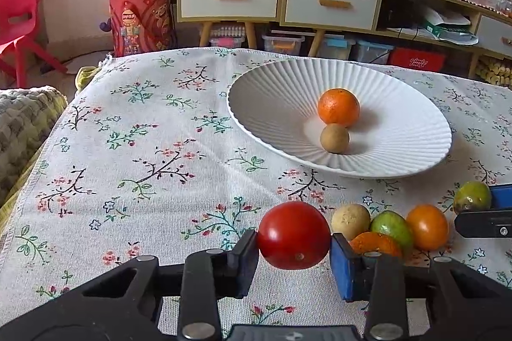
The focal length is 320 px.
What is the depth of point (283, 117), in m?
0.303
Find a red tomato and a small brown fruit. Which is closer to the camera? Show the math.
Red tomato: pixel (293, 234), depth ~ 14.0 cm
Small brown fruit: pixel (334, 138), depth ~ 27.1 cm
Comparison: 14.0 < 27.1
Closer to the camera: red tomato
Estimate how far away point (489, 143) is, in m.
0.357
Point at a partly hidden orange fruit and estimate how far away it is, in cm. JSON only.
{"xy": [427, 226], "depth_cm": 20.5}
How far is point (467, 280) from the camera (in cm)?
8.0
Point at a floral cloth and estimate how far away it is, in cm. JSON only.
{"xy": [141, 147], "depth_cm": 26.3}
